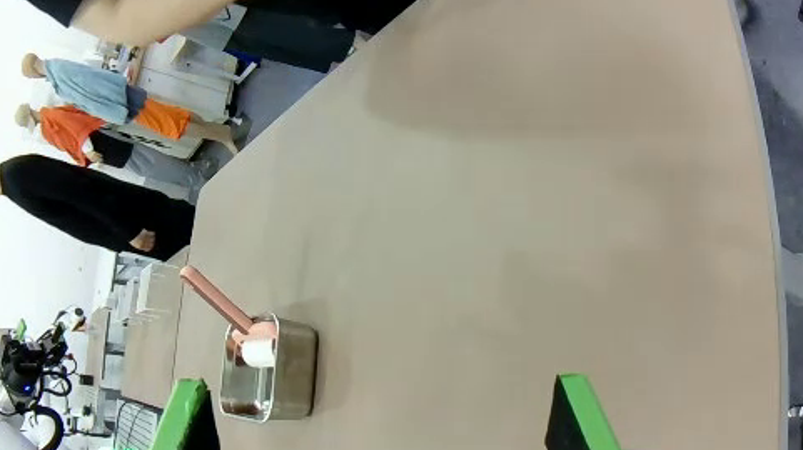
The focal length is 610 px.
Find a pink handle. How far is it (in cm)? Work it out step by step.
Position in the image: (191, 275)
Edges: (183, 268), (248, 328)
Size in the image = √((248 − 183)² + (328 − 268)²) = 88 px
True size ≈ 10.6 cm
Distance = focal length × true size / size in the image = 610 × 10.6 / 88 = 73.5 cm
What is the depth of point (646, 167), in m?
0.369
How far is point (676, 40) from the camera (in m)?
0.363
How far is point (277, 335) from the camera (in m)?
0.645
